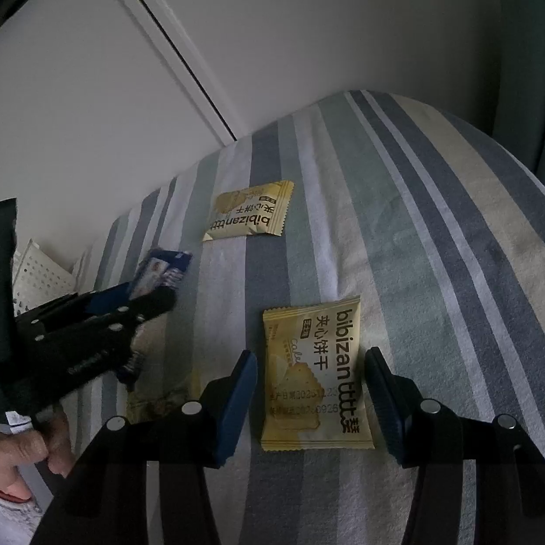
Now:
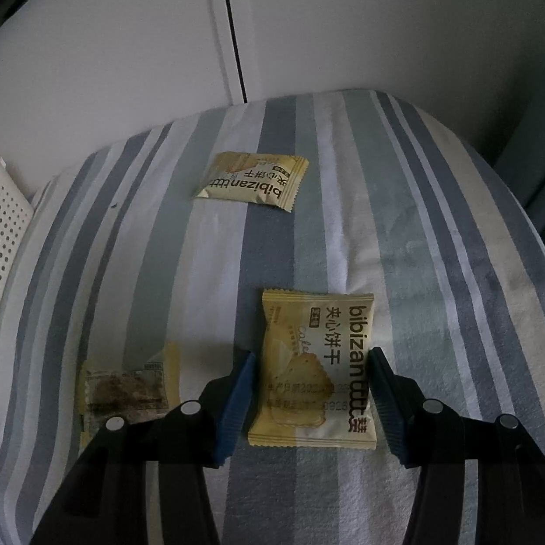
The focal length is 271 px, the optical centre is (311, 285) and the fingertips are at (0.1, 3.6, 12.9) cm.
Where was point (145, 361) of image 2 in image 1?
[174, 387]
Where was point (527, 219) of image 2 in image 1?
[528, 173]
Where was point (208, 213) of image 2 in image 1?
[215, 252]
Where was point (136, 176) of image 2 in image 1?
[155, 231]
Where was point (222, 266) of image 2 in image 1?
[231, 297]
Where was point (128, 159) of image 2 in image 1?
[146, 218]
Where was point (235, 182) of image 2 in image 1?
[229, 220]
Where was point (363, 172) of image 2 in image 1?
[344, 178]
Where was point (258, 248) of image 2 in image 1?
[257, 275]
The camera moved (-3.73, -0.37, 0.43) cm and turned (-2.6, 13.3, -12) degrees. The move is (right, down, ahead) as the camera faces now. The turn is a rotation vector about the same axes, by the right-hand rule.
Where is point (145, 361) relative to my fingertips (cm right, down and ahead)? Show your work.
Same point in image 1: (174, 387)
Lens distortion: noticeable, but triangulation still works here
Without the rotation = (174, 387) rotated by (2.6, -13.3, 12) degrees = (65, 347)
Shift in x = 65 - 145 = -80 px
Pixels from centre = 65 - 311 = -246 px
Depth = (focal length × move right - pixels from centre × move ahead) / shift = (271 × (-3.73) - (-246) × 0.43) / (-80) = (-1010.83 - (-105.78)) / (-80) = -905.05 / (-80) = 11.3 cm
Right of the camera ≈ -8.3 cm
Down from the camera ≈ 3.8 cm
From the fingertips = (right, down, depth) - fingertips = (-8.3, 3.8, 11.3) - (0.1, 3.6, 12.9) = (-8.4, 0.2, -1.6) cm
If I closed now, would that point be between the fingertips? no
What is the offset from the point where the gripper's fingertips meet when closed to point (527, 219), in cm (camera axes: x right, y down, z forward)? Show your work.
Same point in image 1: (528, 173)
Lens distortion: noticeable, but triangulation still works here
Without the rotation = (528, 173) rotated by (2.6, -13.3, 12) degrees = (458, 212)
Shift in x = 458 - 527 = -69 px
Pixels from centre = 458 - 311 = 147 px
Depth = (focal length × move right - pixels from centre × move ahead) / shift = (271 × (-3.73) - 147 × 0.43) / (-69) = (-1010.83 - 63.21) / (-69) = -1074.04 / (-69) = 15.6 cm
Right of the camera ≈ 16.8 cm
Down from the camera ≈ -5.1 cm
From the fingertips = (right, down, depth) - fingertips = (16.8, -5.1, 15.6) - (0.1, 3.6, 12.9) = (16.7, -8.7, 2.7) cm
If I closed now, would that point be between the fingertips? no
